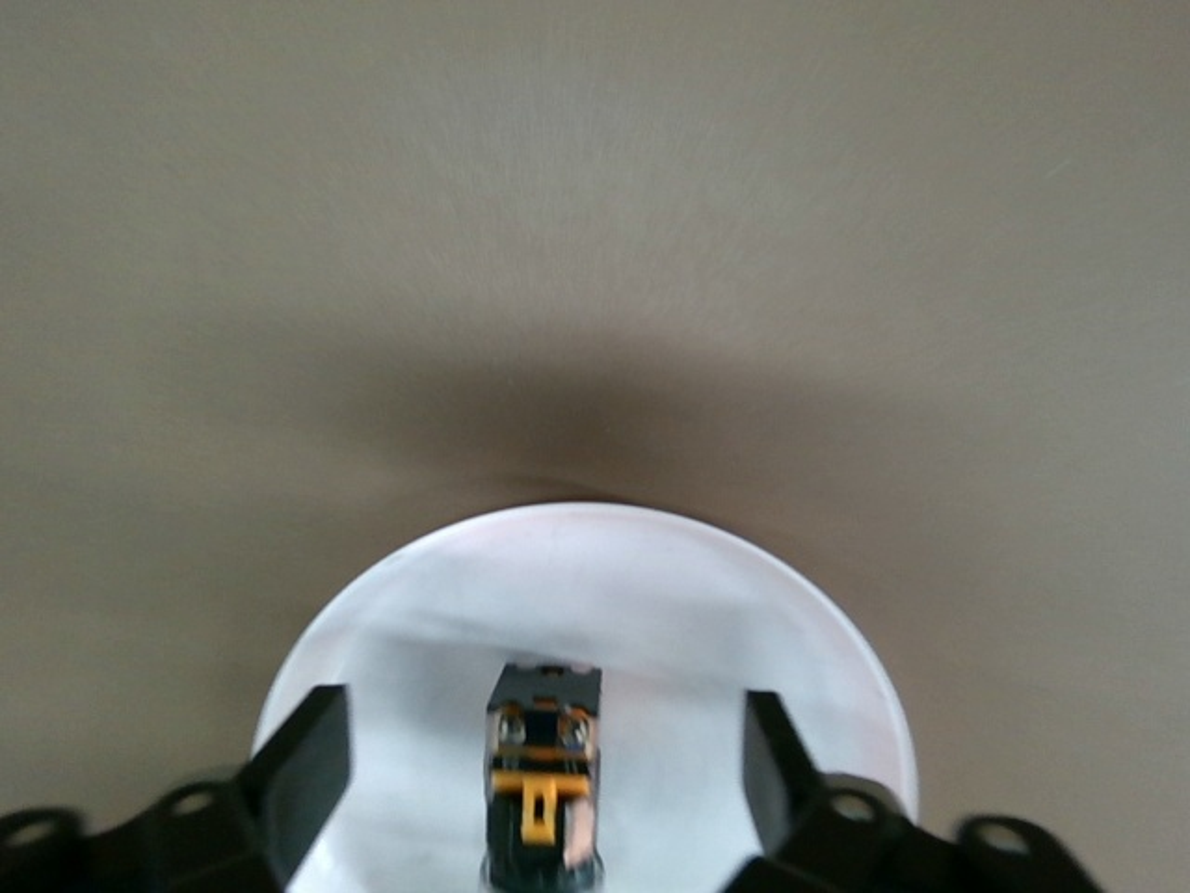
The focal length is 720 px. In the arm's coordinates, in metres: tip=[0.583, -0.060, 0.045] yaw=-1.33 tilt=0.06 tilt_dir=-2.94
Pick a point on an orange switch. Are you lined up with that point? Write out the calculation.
Orange switch: pixel (542, 773)
Where the gripper would land: (560, 631)
Gap right in the image: about -0.003 m
Gap up in the image: about -0.022 m
Image right, in the arm's axes = (cos(yaw), sin(yaw)) = (cos(-1.33), sin(-1.33)) = (0.238, -0.971)
Image up, in the arm's axes = (-sin(yaw), cos(yaw)) = (0.971, 0.238)
Move = gap right * image right + gap up * image up = -0.003 * (0.238, -0.971) + (-0.022) * (0.971, 0.238) = (-0.022, -0.002) m
Goal = tip + move = (0.583, -0.060) + (-0.022, -0.002) = (0.561, -0.062) m
Length of the move = sqrt((-0.022)^2 + (-0.002)^2) = 0.022 m
Lined up (within 0.02 m)? 0.022 >= 0.02, so no
